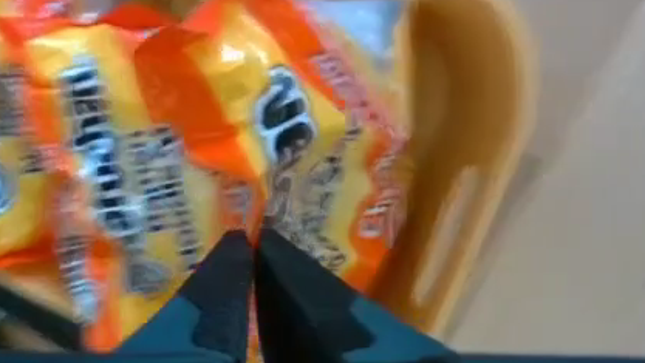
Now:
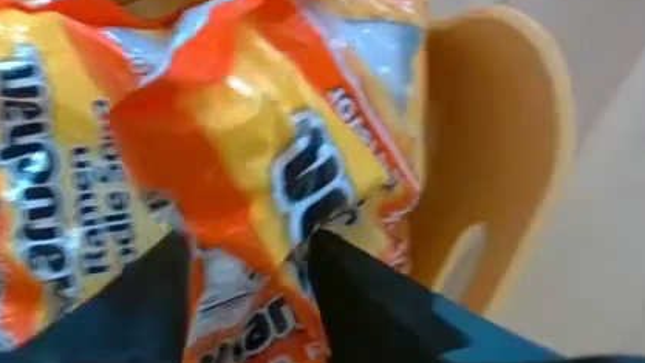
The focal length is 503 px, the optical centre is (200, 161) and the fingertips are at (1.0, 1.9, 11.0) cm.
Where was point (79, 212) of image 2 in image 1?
[140, 183]
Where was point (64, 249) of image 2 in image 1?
[130, 213]
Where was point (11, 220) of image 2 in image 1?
[87, 192]
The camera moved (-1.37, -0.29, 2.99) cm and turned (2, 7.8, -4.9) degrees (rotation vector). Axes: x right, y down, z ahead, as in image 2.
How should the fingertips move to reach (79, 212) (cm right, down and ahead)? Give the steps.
Match in image 1: (140, 183)
Lens distortion: small
With the camera's turn undone = (140, 183) rotated by (-2, -7.8, 4.9) degrees = (66, 193)
Parallax in y = 193 − 212 = -19 px
Pixels from centre = 193 − 161 = 32 px
Depth = (focal length × move down − pixels from centre × move ahead) / parallax = (503 × (-0.29) − 32 × 2.99) / (-19) = (-145.87 − 95.68) / (-19) = -241.55 / (-19) = 12.7 cm
Right of the camera = (x − centre x) × depth / focal length = (79 − 200) × 12.7 / 503 = -3.1 cm
Down from the camera = (y − centre y) × depth / focal length = (212 − 161) × 12.7 / 503 = 1.3 cm
Offset = (right, down, depth) − fingertips = (-3.1, 1.3, 12.7) − (1.0, 1.9, 11.0) = (-4.1, -0.6, 1.7) cm
Is that point where the fingertips would close? no
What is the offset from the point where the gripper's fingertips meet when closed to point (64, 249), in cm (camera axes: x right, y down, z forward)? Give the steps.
Match in image 1: (130, 213)
Lens distortion: small
With the camera's turn undone = (130, 213) rotated by (-2, -7.8, 4.9) degrees = (53, 223)
Parallax in y = 223 − 249 = -26 px
Pixels from centre = 223 − 161 = 62 px
Depth = (focal length × move down − pixels from centre × move ahead) / parallax = (503 × (-0.29) − 62 × 2.99) / (-26) = (-145.87 − 185.38) / (-26) = -331.25 / (-26) = 12.7 cm
Right of the camera = (x − centre x) × depth / focal length = (64 − 200) × 12.7 / 503 = -3.4 cm
Down from the camera = (y − centre y) × depth / focal length = (249 − 161) × 12.7 / 503 = 2.2 cm
Offset = (right, down, depth) − fingertips = (-3.4, 2.2, 12.7) − (1.0, 1.9, 11.0) = (-4.4, 0.3, 1.7) cm
Is that point where the fingertips would close? no
